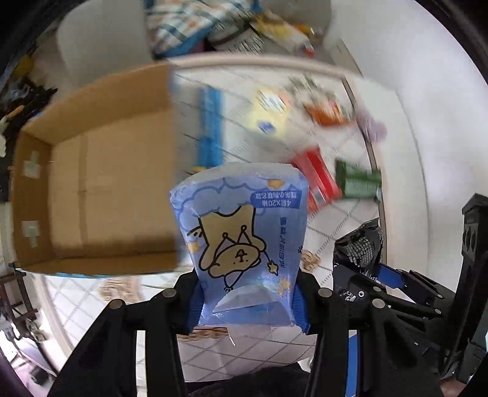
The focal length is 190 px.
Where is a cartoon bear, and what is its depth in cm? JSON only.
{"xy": [240, 238], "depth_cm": 7.9}
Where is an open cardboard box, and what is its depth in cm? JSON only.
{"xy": [94, 195], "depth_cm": 23.5}
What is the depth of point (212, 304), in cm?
9.2
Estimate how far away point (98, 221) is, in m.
0.235
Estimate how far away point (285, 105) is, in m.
0.312
